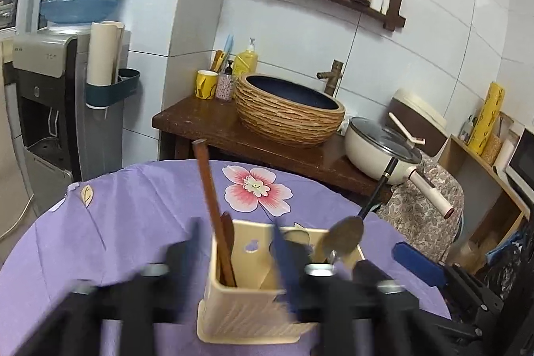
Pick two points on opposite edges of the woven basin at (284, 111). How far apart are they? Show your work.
Actual span ≈ 33.6 cm
Edges: (234, 94), (336, 129)
Apparent span = √((336 − 234)² + (129 − 94)²) = 108 px
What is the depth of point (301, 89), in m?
0.926
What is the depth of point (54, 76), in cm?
47.4
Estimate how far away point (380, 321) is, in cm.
4.9
